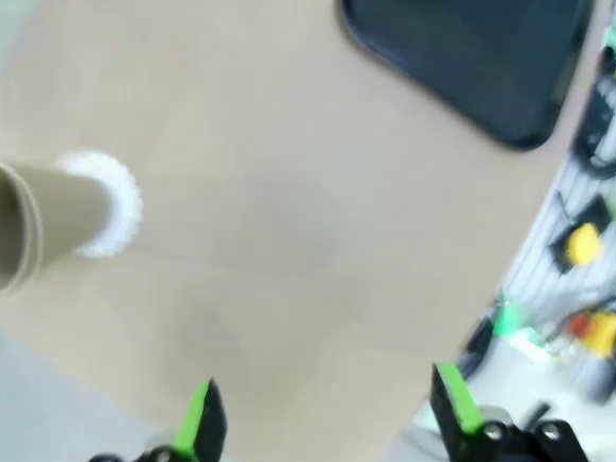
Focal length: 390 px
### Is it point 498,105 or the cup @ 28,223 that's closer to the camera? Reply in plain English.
Of point 498,105 and the cup @ 28,223, the one in front from the camera's view is the cup @ 28,223.

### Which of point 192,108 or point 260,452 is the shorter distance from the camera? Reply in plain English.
Looking at point 192,108 and point 260,452, what sits nearer the lens is point 192,108.

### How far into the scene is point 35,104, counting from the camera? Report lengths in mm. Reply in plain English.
From the lens, point 35,104 is about 308 millimeters away.

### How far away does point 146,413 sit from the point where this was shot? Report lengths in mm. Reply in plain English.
From the lens, point 146,413 is about 356 millimeters away.

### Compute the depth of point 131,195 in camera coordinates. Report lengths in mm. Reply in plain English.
Relative to the camera, point 131,195 sits at a depth of 329 millimeters.

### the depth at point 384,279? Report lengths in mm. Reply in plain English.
In camera coordinates, point 384,279 has a depth of 365 millimeters.

